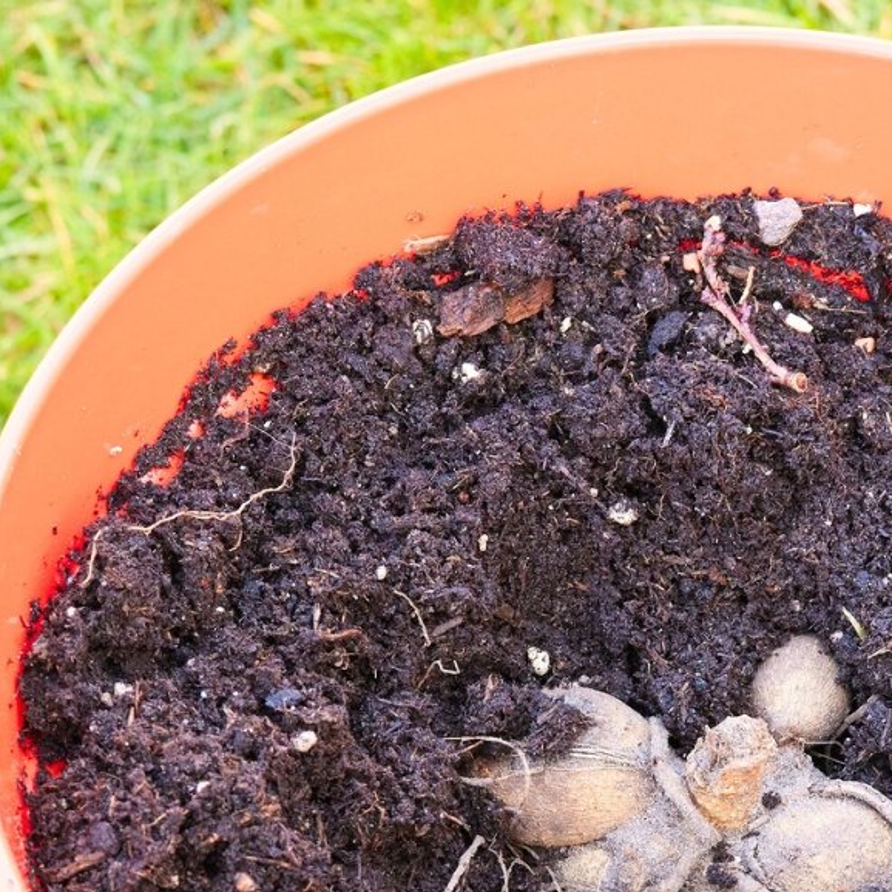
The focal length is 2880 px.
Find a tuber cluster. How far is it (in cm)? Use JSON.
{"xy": [701, 812], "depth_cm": 58.6}
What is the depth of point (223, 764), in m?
0.543
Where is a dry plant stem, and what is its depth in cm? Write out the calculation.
Position in the image: (202, 514)
Endpoints: (73, 582), (301, 465)
Span in pixels = √((301 − 73)² + (582 − 465)²) = 256 px
Physical span ≈ 5.2 cm
Distance = focal length × physical span ÷ span in pixels = 2880 × 5.2 ÷ 256 = 58.5 cm
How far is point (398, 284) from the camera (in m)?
0.595
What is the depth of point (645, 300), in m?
0.606
